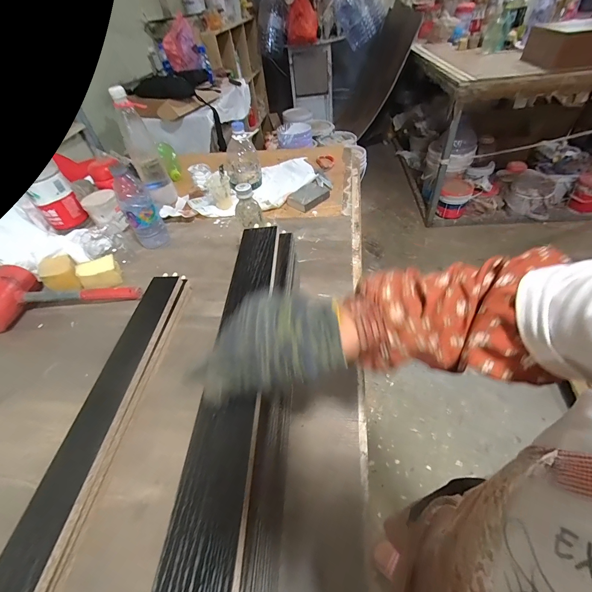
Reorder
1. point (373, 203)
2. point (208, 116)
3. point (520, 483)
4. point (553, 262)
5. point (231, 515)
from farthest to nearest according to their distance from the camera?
point (373, 203) → point (208, 116) → point (553, 262) → point (231, 515) → point (520, 483)

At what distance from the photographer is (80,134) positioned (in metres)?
1.288

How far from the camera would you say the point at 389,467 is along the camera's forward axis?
3.612 feet

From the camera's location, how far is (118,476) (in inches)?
14.88

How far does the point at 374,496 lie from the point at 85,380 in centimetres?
100.9

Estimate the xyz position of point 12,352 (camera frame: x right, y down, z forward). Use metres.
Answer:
(-0.514, 0.102, 0.534)

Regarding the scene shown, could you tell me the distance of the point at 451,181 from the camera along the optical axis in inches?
75.07

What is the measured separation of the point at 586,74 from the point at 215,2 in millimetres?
2262

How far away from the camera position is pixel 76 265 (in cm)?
61.9

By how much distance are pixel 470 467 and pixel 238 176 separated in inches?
49.14

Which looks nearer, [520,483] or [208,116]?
[520,483]

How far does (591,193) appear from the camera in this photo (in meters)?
1.802

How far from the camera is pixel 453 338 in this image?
275mm

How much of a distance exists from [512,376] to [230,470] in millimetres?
259

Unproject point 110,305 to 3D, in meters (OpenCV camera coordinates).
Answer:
(-0.370, 0.019, 0.590)

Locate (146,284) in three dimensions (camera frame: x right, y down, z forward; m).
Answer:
(-0.312, -0.025, 0.616)

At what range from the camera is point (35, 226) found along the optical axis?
0.696 meters

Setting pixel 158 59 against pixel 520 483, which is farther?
pixel 158 59

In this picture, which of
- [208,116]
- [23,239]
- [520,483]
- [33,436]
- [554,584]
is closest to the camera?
[554,584]

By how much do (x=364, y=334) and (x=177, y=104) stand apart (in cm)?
157.5

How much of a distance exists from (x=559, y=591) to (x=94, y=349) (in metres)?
0.618

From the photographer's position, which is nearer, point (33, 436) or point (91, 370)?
point (33, 436)

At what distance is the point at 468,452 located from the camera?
1115 mm
